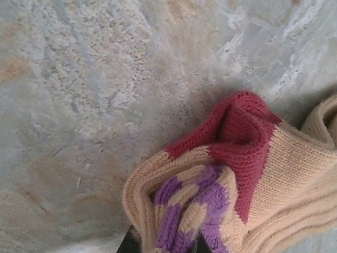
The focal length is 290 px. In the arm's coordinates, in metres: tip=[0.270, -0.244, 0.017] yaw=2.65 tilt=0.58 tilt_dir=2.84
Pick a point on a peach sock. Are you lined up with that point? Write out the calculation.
Peach sock: at (291, 170)
Spot straight below the gripper: (144, 214)
Error right in the image ≈ 0.057 m
Error up in the image ≈ 0.010 m
Image right, in the arm's axes = (cos(yaw), sin(yaw)) = (cos(2.65), sin(2.65)) = (-0.882, 0.472)
Image up, in the arm's axes = (-sin(yaw), cos(yaw)) = (-0.472, -0.882)
Move = error right * image right + error up * image up = 0.057 * (-0.882, 0.472) + 0.010 * (-0.472, -0.882) = (-0.055, 0.018) m
Goal = tip + move = (0.270, -0.244) + (-0.055, 0.018) = (0.215, -0.226) m
Distance to move = sqrt((-0.055)^2 + 0.018^2) = 0.058 m
Lined up (within 0.02 m)? 0.058 >= 0.02, so no
